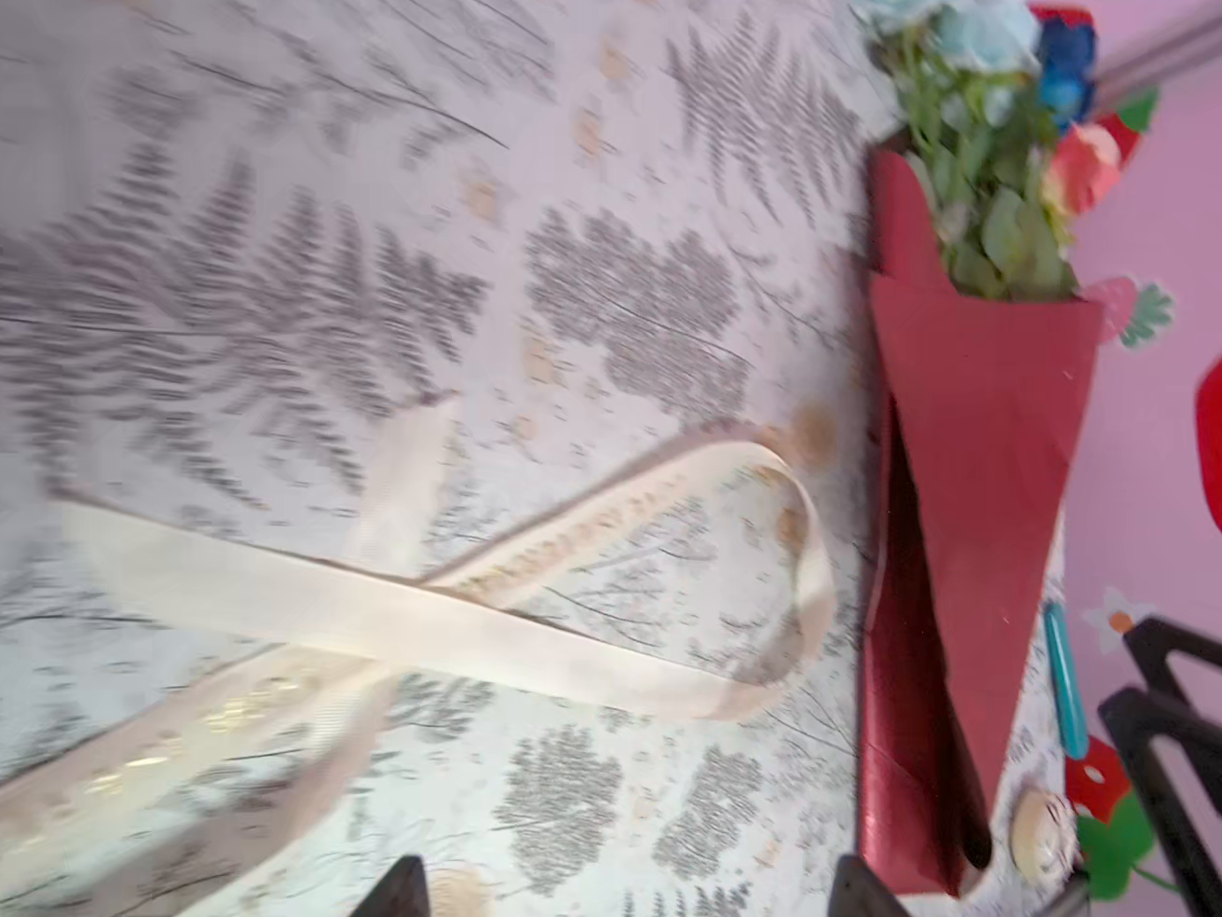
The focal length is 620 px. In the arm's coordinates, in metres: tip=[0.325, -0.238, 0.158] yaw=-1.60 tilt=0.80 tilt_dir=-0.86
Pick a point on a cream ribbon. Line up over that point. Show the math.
Cream ribbon: pixel (357, 625)
Where the gripper would land: (363, 707)
Error right in the image ≈ -0.004 m
Error up in the image ≈ 0.026 m
Image right, in the arm's axes = (cos(yaw), sin(yaw)) = (cos(-1.60), sin(-1.60)) = (-0.029, -1.000)
Image up, in the arm's axes = (-sin(yaw), cos(yaw)) = (1.000, -0.029)
Move = error right × image right + error up × image up = -0.004 × (-0.029, -1.000) + 0.026 × (1.000, -0.029) = (0.026, 0.003) m
Target = tip + move = (0.325, -0.238) + (0.026, 0.003) = (0.351, -0.235) m
Length of the move = √(0.026² + 0.003²) = 0.026 m
Lined up before the move (within 0.02 m)? 0.026 ≥ 0.02, so no
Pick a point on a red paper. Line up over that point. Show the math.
Red paper: pixel (984, 365)
Where the gripper would land: (363, 707)
Error right in the image ≈ 0.389 m
Error up in the image ≈ 0.166 m
Image right, in the arm's axes = (cos(yaw), sin(yaw)) = (cos(-1.60), sin(-1.60)) = (-0.029, -1.000)
Image up, in the arm's axes = (-sin(yaw), cos(yaw)) = (1.000, -0.029)
Move = error right × image right + error up × image up = 0.389 × (-0.029, -1.000) + 0.166 × (1.000, -0.029) = (0.155, -0.394) m
Target = tip + move = (0.325, -0.238) + (0.155, -0.394) = (0.480, -0.632) m
Length of the move = √(0.155² + (-0.394)²) = 0.423 m
Lined up before the move (within 0.02 m)? 0.423 ≥ 0.02, so no
